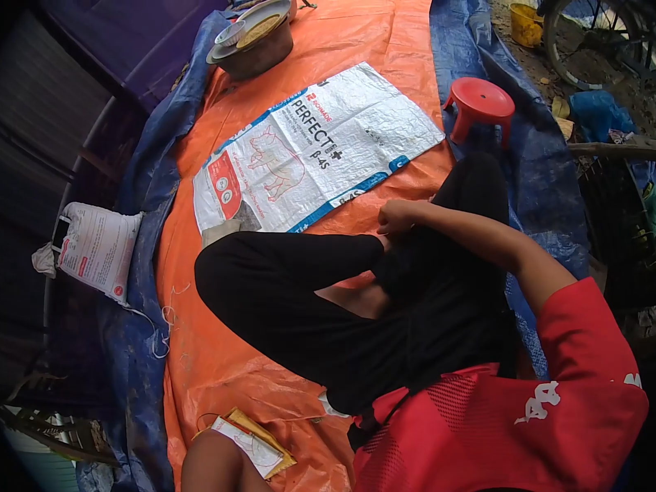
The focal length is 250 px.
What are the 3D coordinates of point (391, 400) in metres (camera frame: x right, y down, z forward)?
(0.101, 0.259, 0.353)

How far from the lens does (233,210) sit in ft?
2.685

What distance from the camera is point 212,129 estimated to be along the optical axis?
1014mm

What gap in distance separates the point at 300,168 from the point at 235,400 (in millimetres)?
760

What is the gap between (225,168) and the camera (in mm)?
850

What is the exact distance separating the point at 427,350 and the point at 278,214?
576 millimetres

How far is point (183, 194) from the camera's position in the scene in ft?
3.105

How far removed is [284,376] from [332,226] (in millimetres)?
450

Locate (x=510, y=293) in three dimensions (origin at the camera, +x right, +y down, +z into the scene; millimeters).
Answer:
(380, 103, 420)

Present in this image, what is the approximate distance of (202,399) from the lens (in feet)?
2.156

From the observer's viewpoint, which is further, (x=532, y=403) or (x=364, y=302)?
(x=364, y=302)

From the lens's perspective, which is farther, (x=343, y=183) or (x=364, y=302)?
(x=343, y=183)

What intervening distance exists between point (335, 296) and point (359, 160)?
1.359 ft

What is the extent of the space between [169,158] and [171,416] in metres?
1.090

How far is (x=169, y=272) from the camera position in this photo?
2.777ft

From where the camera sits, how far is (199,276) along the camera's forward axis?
0.334 meters

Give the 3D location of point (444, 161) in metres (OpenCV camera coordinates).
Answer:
(0.347, -0.252, 0.665)

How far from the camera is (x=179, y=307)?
83.5 centimetres

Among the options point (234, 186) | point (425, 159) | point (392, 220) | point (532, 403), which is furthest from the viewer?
point (234, 186)

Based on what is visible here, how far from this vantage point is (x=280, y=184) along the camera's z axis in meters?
0.795

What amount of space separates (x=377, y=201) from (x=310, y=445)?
2.432ft

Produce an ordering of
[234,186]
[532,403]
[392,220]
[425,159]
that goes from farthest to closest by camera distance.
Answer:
[234,186] > [425,159] > [392,220] > [532,403]
